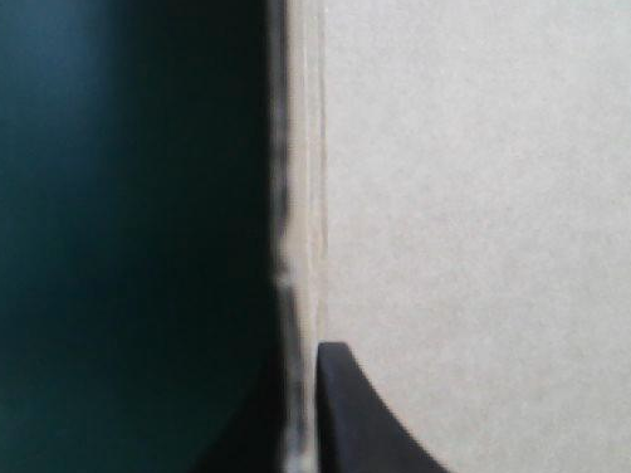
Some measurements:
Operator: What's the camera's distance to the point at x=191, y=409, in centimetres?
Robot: 16.5 cm.
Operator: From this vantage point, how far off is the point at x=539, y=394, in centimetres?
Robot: Depth: 21.0 cm.
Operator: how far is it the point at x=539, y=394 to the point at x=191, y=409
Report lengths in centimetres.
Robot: About 11.7 cm, straight-line.
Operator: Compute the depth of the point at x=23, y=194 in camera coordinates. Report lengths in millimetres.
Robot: That's 140 mm.
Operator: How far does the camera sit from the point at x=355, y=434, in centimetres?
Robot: Maybe 8.4 cm.
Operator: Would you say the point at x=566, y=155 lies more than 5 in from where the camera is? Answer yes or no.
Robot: yes
